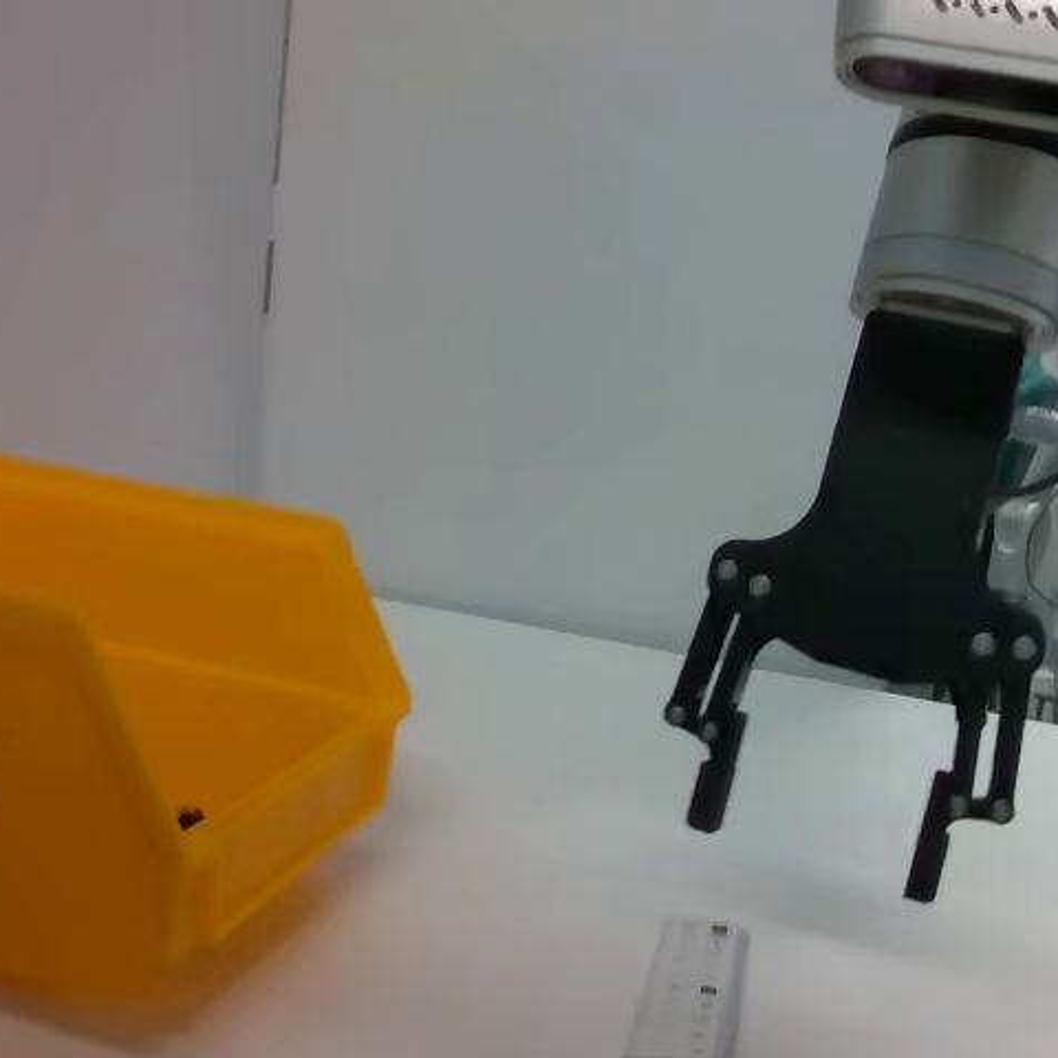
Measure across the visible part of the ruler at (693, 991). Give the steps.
Real size ≈ 2.9 cm
Endpoints: (647, 985), (738, 997)
Size in pixels = √((738 − 647)² + (997 − 985)²) = 92 px
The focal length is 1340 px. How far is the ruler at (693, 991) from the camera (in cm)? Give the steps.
Depth = focal length × real size / size in pixels = 1340 × 2.9 / 92 = 42.2 cm
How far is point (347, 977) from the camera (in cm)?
41.4
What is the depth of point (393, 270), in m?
0.787
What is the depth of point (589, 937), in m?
0.455
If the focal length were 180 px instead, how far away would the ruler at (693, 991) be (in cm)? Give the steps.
Depth = focal length × real size / size in pixels = 180 × 2.9 / 92 = 5.7 cm
